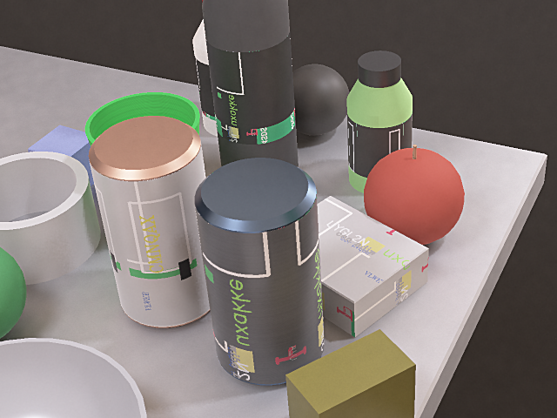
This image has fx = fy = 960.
Nearer to camera: the can at (152, 218), or pixel (403, 93)? The can at (152, 218).
Estimate the distance between the camera and the bottle at (377, 114). 665 mm.
If you measured straight from the bottle at (377, 114) to the can at (152, 218) with a ruler, what would you get? 195 mm.
Pixel (525, 281) or pixel (208, 168): which one is farther away from the camera? Pixel (525, 281).
Quick one: depth of pixel (289, 55)? 679 mm.
Pixel (399, 327) is how far from the camera? 594 mm.
Pixel (409, 128) or pixel (184, 265): which one is farther away from the camera? Pixel (409, 128).
